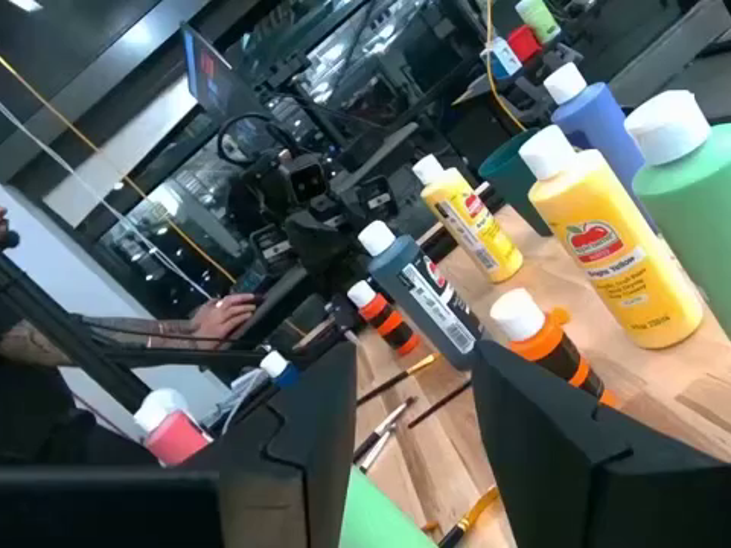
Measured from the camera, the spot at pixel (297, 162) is six hundred two millimetres away.
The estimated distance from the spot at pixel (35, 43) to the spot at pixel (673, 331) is four thousand one hundred ten millimetres.
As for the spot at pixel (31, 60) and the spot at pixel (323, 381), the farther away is the spot at pixel (31, 60).
